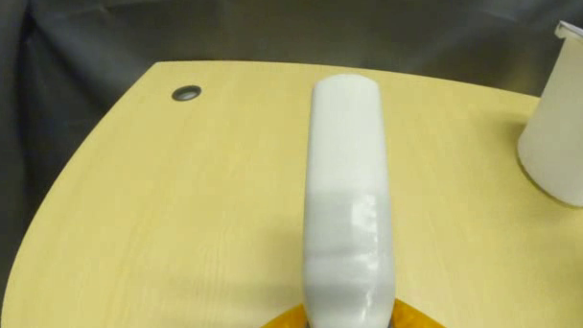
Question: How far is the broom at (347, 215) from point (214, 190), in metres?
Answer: The distance is about 0.287 metres.

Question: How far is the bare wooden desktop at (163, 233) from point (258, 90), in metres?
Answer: The distance is about 0.344 metres.

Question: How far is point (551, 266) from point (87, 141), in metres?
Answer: The distance is about 0.746 metres.

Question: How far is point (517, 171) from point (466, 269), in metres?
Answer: The distance is about 0.244 metres.

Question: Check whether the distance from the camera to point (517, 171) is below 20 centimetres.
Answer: no

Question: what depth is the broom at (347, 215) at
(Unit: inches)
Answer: Approximately 4.6 inches.

